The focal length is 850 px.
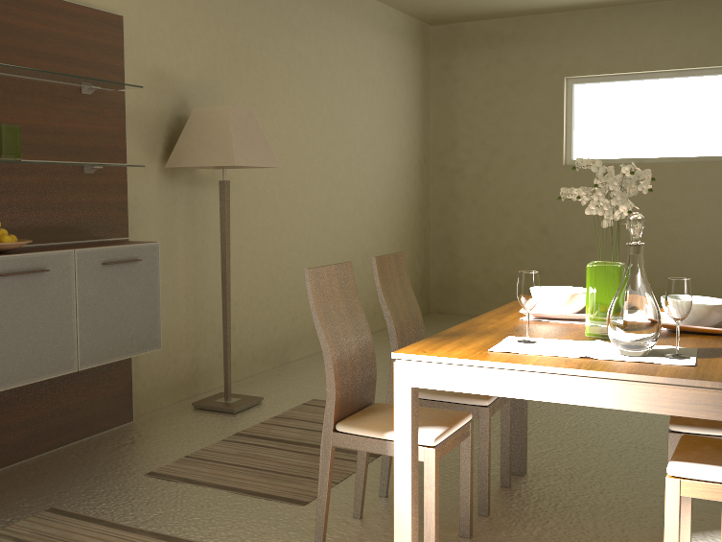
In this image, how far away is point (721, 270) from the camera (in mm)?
7847

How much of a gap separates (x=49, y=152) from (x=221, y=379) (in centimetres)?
208

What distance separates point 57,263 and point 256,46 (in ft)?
8.77

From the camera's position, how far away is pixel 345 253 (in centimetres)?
722

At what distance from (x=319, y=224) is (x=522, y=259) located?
268 centimetres

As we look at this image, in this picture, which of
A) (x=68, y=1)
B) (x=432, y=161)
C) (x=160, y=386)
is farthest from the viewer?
(x=432, y=161)

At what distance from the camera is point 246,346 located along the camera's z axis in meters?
5.88

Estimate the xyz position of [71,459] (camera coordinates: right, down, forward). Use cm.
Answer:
(-141, 92, 410)

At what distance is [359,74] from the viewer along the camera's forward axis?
288 inches

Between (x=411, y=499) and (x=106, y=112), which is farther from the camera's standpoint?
(x=106, y=112)

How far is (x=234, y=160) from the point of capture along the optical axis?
15.4 feet

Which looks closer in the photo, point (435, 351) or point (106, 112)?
point (435, 351)

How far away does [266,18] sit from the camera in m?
5.94

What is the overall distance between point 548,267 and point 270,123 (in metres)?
3.64

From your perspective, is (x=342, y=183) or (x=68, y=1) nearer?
(x=68, y=1)

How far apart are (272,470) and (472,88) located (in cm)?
571

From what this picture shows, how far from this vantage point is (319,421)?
4.78m

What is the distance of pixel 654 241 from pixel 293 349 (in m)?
3.71

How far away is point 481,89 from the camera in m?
8.64

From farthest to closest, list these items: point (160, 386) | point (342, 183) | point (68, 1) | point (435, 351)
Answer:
point (342, 183) → point (160, 386) → point (68, 1) → point (435, 351)

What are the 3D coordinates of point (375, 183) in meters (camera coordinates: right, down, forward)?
(0.13, -0.79, 7.71)

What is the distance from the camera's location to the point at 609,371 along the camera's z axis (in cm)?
238

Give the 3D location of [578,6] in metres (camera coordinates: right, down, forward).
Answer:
(2.02, -2.46, 7.99)
